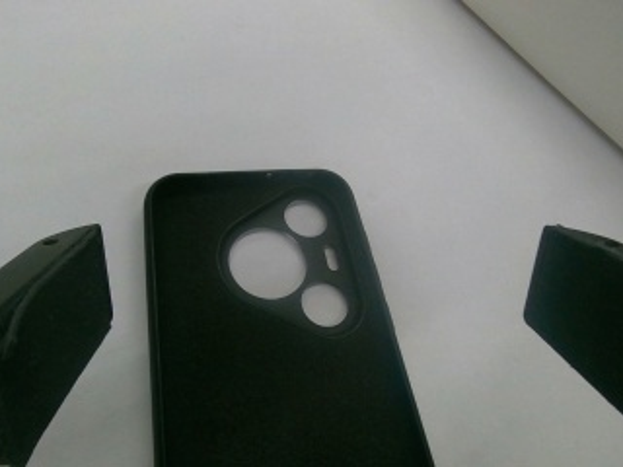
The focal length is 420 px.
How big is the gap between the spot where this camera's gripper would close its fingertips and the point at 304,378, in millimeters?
52

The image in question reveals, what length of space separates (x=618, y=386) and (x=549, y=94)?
23.2 cm

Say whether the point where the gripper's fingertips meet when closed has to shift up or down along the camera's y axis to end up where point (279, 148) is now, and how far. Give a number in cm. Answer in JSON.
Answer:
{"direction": "up", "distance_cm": 4.0}

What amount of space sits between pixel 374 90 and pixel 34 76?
16.2 cm

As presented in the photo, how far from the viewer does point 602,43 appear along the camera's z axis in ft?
0.763

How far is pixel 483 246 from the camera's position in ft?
0.622

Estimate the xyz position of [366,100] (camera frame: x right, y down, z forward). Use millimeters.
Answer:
(28, -68, 219)

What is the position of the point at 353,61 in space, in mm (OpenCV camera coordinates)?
(22, -94, 233)

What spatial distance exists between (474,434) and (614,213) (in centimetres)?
14.5

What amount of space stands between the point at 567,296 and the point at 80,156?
163mm

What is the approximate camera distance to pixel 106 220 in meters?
0.147

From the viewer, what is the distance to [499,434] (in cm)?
14.9

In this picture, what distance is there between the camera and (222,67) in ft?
0.670

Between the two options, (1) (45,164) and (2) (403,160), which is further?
(2) (403,160)

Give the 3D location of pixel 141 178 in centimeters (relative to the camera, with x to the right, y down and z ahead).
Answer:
(-6.7, -2.2, 16.0)

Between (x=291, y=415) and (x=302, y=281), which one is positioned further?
(x=302, y=281)

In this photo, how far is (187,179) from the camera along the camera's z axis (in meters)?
0.159

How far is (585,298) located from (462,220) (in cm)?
11.4

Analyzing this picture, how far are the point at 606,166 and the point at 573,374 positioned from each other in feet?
0.423

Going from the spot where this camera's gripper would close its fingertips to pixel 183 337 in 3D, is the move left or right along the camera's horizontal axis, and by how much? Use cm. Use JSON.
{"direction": "left", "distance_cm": 4.1}

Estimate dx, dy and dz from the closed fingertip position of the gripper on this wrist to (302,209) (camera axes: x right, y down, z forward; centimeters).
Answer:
(-0.3, -1.2, 6.2)

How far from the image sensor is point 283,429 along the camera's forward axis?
128 millimetres

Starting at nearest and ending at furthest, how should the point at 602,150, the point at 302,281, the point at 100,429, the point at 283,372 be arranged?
the point at 100,429 < the point at 283,372 < the point at 302,281 < the point at 602,150

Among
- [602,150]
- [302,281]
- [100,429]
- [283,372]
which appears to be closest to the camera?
[100,429]

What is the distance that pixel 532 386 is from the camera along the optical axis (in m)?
0.162

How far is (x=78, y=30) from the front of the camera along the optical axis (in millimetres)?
192

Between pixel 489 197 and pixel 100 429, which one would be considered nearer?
pixel 100 429
